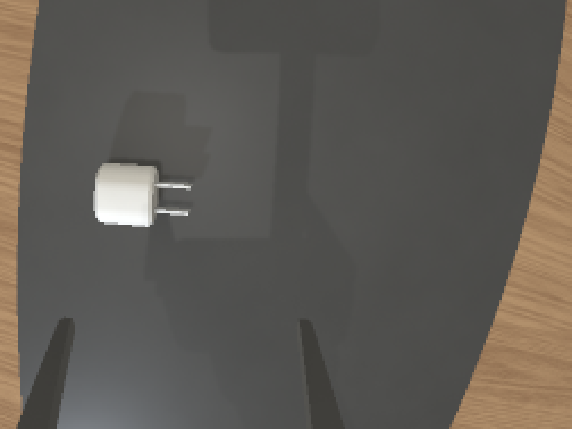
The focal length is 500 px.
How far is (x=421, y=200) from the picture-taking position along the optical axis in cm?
25.9

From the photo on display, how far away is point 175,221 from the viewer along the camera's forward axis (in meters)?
0.247

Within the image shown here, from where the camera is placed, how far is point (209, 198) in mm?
246

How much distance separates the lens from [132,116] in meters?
0.231

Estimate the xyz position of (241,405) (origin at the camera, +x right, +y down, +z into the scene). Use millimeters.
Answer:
(-25, 113, 279)

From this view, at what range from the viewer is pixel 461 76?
9.62 inches

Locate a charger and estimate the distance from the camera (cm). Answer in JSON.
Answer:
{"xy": [130, 194], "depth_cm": 21.7}

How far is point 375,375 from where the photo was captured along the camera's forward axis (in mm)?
284

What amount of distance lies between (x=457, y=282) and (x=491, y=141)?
0.081 meters

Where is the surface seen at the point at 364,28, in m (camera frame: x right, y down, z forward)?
(0.040, -0.092, 0.233)

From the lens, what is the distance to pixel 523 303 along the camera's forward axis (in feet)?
0.935

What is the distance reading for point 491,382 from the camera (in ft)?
0.978
